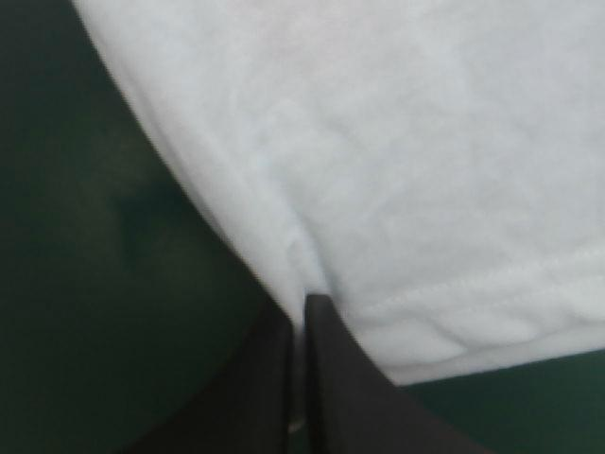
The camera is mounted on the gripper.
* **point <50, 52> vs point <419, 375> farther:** point <419, 375>
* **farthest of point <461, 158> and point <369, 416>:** point <461, 158>
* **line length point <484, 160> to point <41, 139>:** 0.09 metres
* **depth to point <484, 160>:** 0.10 metres
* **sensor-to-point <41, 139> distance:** 0.10 metres
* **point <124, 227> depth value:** 0.10 metres
